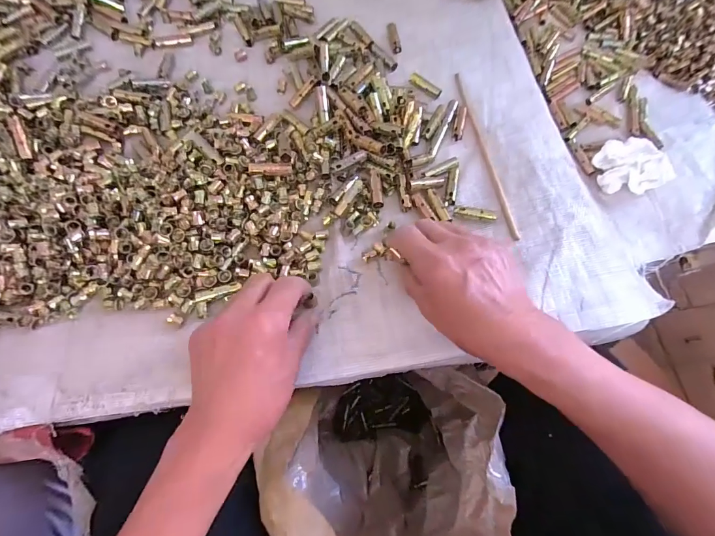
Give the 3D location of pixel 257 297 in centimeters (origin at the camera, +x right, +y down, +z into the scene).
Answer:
(-7.3, 2.1, 27.0)

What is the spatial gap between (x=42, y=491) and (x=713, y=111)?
2.514ft

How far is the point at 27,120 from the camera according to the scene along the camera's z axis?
0.373 m

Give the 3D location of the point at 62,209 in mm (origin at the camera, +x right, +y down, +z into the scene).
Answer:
(-267, -53, 336)

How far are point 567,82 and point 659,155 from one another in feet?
0.457

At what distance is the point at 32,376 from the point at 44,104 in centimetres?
28.0

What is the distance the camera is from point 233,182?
35.4cm

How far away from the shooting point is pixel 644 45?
46.1cm

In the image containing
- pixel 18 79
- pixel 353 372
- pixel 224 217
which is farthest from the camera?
pixel 18 79

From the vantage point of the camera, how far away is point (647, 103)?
42.2 cm

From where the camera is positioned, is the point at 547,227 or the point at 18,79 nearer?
the point at 547,227

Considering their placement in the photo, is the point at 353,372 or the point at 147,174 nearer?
the point at 353,372

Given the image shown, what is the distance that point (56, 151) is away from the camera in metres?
0.370

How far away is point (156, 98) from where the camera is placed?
405 millimetres

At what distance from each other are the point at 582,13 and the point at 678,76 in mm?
143

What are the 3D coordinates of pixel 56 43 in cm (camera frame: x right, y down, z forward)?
(-35.3, -26.3, 43.6)

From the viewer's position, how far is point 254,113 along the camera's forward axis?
1.347 ft

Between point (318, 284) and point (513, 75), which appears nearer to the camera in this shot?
point (318, 284)

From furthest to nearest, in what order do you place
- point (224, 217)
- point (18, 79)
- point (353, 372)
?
point (18, 79) → point (224, 217) → point (353, 372)

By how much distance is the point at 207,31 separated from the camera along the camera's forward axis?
452mm

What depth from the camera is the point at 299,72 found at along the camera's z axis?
1.423ft

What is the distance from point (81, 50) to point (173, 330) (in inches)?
14.64

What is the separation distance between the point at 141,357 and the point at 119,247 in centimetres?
10.2
